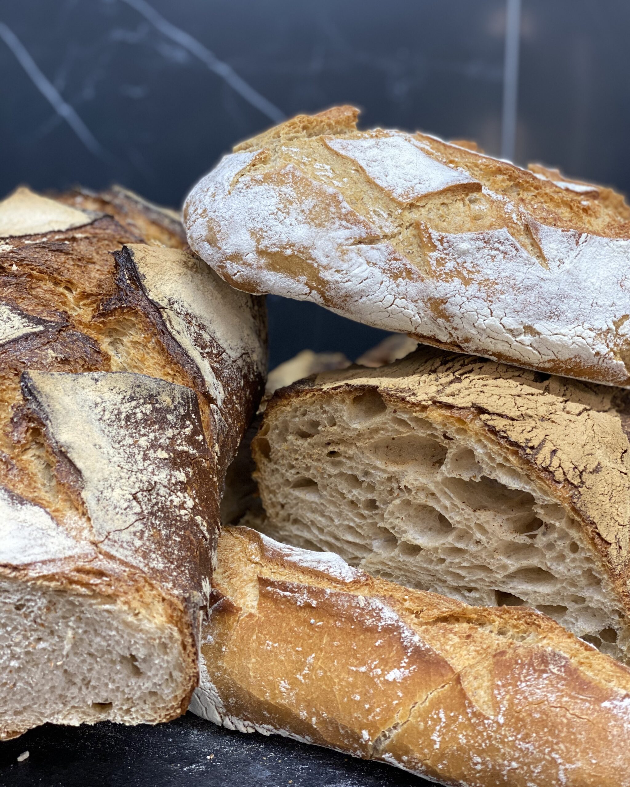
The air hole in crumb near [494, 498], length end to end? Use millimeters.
33 mm

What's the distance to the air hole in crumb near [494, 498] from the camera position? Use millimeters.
395 mm

